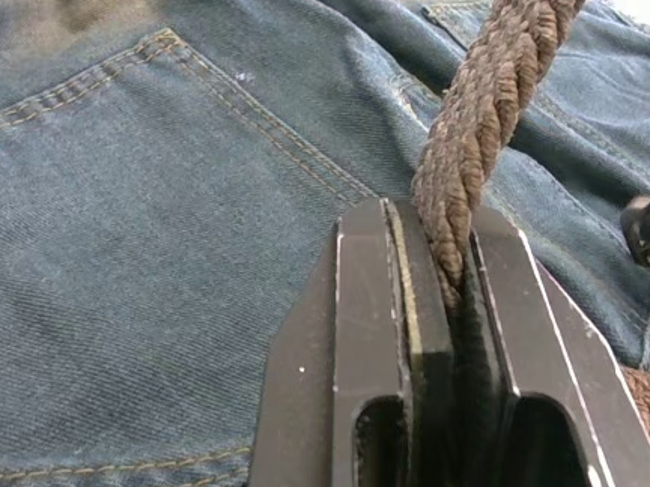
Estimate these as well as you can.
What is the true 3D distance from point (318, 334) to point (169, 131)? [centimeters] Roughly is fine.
about 17 centimeters
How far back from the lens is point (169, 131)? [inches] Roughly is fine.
about 8 inches
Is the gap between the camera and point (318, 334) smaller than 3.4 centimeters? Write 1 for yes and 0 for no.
0
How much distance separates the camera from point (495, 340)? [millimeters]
about 61 millimeters
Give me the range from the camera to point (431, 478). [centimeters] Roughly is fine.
about 7 centimeters
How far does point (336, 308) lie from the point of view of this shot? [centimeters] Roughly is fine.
about 6 centimeters
